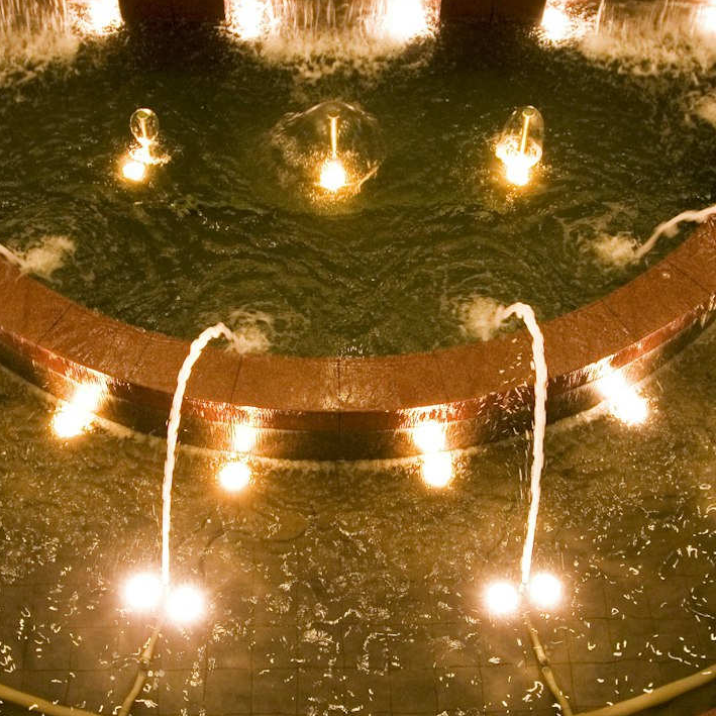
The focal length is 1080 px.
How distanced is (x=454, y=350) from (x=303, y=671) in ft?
6.61

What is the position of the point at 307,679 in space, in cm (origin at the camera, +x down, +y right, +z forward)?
(168, -26, 560)

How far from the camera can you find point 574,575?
600 cm

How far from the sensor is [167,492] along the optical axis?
6.23 meters

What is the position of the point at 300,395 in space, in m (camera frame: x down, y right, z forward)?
(0.21, -0.33, 6.14)

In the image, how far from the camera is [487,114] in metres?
8.01

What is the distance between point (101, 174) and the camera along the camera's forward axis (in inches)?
297

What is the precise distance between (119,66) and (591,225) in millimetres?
3790

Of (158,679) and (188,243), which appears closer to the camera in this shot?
(158,679)

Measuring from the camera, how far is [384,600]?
19.2 feet

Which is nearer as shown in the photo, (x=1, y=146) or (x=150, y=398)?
(x=150, y=398)

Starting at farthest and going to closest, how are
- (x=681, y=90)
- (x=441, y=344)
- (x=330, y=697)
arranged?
(x=681, y=90), (x=441, y=344), (x=330, y=697)

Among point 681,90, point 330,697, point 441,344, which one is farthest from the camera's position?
point 681,90

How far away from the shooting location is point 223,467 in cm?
638

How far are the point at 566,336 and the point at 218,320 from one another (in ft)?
6.98

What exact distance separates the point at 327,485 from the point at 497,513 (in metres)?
0.99

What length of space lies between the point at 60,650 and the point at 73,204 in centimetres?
313

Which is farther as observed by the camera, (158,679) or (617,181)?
(617,181)

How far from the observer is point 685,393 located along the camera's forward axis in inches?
266

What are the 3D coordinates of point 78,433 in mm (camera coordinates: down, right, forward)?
(459, -1693, 6512)

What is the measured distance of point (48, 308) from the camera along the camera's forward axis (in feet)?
21.3

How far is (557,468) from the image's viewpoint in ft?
21.1

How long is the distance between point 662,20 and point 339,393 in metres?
4.72
